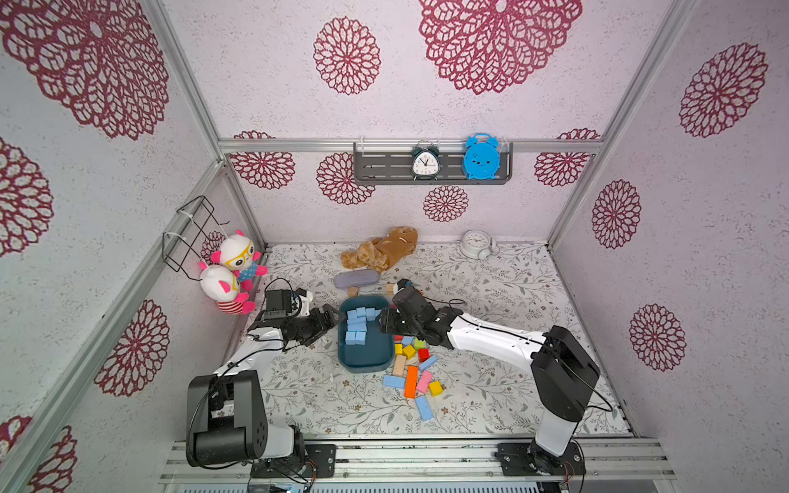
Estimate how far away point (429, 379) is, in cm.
88.1
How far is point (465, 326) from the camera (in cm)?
59.7
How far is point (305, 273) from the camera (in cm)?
115.2
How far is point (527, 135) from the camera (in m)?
0.944
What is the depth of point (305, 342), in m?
0.820
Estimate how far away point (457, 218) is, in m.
1.200
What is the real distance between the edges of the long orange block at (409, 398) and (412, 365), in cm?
8.9
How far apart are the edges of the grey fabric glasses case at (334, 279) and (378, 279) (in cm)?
16.2
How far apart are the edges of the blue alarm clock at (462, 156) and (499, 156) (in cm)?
10.9
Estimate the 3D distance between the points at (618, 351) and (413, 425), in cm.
66.3
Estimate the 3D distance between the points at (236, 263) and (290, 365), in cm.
36.0
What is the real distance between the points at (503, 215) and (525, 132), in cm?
32.0
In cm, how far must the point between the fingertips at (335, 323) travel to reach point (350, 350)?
10.6
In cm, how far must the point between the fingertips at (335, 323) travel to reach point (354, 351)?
11.3
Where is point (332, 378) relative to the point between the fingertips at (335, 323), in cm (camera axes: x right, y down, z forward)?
-0.8, 16.1, -0.6
